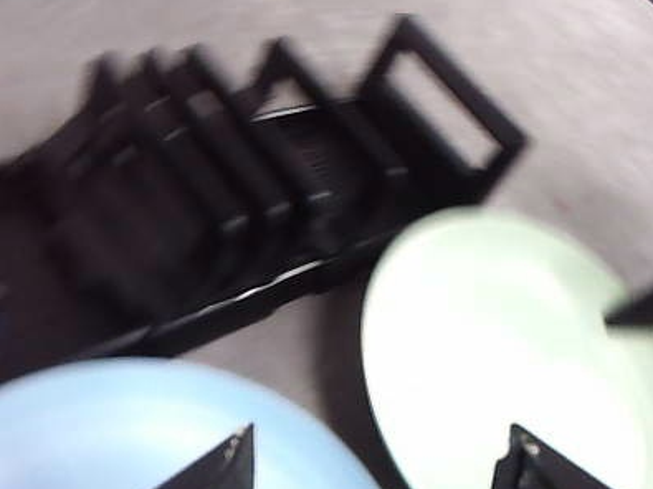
Which horizontal and vertical shift centers the end effector on the blue plate at column 40, row 460?
A. left: 5.1 inches; down: 3.4 inches B. right: 5.1 inches; down: 3.4 inches C. left: 5.1 inches; up: 3.4 inches D. right: 5.1 inches; up: 3.4 inches
A.
Should the hand be moved left or right to match up with the green plate at column 488, row 339?
A. left B. right
B.
What forward distance along the approach axis separates the fingertips from the green plate at column 488, row 339?
A. 10.9 inches B. 19.6 inches C. 6.1 inches
A.
Give the along-axis distance from the fingertip plane to the blue plate at column 40, row 460.
A. 5.3 inches B. 18.2 inches C. 34.0 inches D. 9.8 inches
A.
